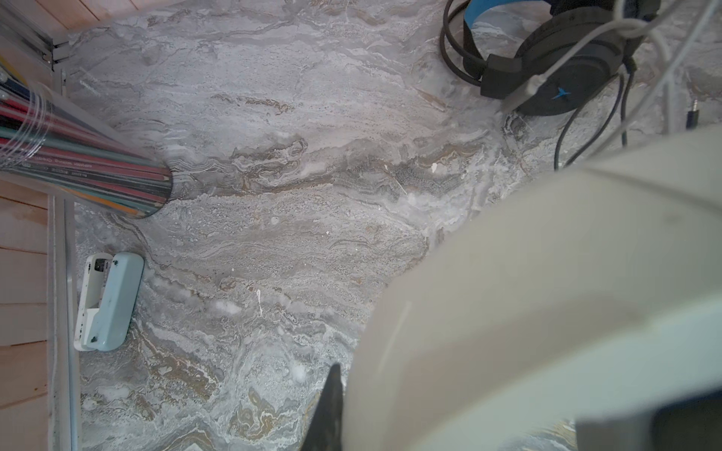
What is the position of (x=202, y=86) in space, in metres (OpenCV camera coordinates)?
(-0.222, -0.201, 0.373)

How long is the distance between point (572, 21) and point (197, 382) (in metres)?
0.537

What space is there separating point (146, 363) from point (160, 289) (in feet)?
0.266

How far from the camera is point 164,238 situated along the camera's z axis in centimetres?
33.0

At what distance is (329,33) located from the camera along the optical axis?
1.247 ft

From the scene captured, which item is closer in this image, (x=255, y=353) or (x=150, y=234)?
(x=255, y=353)

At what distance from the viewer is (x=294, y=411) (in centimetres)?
28.2

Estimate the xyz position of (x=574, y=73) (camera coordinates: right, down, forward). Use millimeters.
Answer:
(229, -155, 263)

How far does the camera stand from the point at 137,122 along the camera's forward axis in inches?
14.45

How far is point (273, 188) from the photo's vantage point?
336 mm

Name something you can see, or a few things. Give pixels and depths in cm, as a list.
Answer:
- black headset [562,74]: 26.7 cm

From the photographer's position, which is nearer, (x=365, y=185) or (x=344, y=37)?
(x=365, y=185)

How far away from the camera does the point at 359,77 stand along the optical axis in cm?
36.3

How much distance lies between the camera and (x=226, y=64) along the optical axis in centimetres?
37.8

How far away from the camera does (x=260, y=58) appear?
37.7cm

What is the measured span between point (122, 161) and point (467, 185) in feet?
1.330

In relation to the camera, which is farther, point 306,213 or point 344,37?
point 344,37

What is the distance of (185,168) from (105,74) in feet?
0.695
